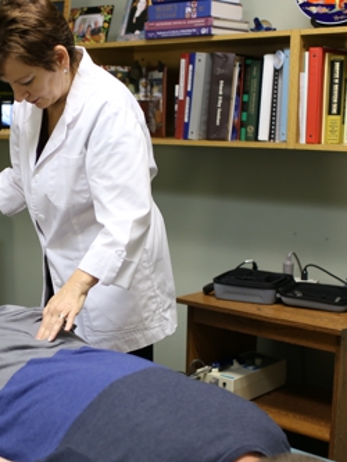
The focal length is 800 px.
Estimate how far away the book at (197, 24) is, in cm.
262.3
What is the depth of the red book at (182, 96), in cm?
270.5
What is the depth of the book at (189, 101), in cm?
268.2
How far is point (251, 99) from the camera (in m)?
2.576
